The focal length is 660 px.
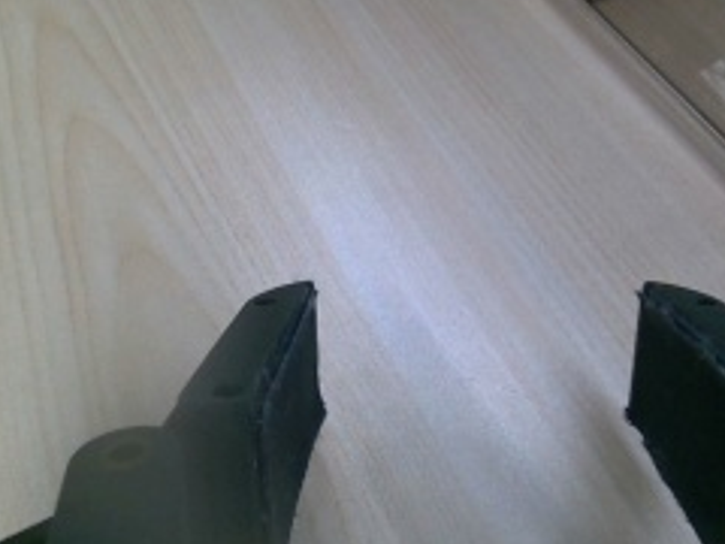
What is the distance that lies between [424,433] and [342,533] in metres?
0.021

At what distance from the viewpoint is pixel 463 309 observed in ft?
0.411

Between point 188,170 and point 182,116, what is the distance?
17 mm

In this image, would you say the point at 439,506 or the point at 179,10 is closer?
the point at 439,506

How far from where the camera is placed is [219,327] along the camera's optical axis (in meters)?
0.128

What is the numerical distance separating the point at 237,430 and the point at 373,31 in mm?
127

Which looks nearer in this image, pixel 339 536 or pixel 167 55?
pixel 339 536

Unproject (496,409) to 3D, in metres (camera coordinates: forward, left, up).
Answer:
(0.115, -0.024, -0.024)

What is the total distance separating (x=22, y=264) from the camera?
14.1 centimetres

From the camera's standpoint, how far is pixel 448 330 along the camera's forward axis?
0.404ft

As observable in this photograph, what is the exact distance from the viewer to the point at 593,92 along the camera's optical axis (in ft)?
0.495

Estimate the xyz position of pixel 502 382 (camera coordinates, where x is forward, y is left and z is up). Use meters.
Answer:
(0.117, -0.026, -0.020)

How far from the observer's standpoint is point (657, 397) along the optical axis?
0.084 metres

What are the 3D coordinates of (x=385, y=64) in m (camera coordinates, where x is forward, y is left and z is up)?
(0.161, -0.006, 0.050)

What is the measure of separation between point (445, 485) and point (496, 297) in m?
0.037

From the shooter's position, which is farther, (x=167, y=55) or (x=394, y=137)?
(x=167, y=55)

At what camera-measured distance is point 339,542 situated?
0.348ft

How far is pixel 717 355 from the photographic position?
2.80 inches

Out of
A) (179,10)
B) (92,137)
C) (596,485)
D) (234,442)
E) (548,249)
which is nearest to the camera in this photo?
(234,442)

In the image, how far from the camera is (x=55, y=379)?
126 mm

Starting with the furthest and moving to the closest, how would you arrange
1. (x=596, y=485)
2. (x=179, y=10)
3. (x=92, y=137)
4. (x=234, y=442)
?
(x=179, y=10) → (x=92, y=137) → (x=596, y=485) → (x=234, y=442)

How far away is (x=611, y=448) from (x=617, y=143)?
2.74 inches

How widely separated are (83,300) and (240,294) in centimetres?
3.2
